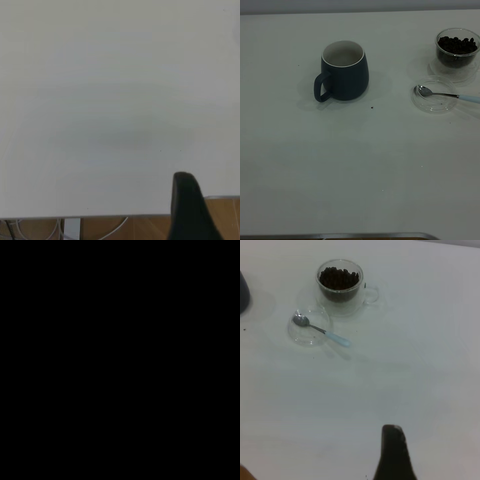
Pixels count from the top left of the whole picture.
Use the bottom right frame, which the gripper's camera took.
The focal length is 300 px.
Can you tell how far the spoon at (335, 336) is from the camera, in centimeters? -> 56.4 cm
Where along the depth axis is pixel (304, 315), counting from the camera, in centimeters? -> 58.5 cm
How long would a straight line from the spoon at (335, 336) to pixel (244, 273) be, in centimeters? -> 24.7 cm
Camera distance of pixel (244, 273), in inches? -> 24.8 in
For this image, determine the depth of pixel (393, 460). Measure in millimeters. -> 98 mm
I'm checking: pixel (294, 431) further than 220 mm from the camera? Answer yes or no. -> yes
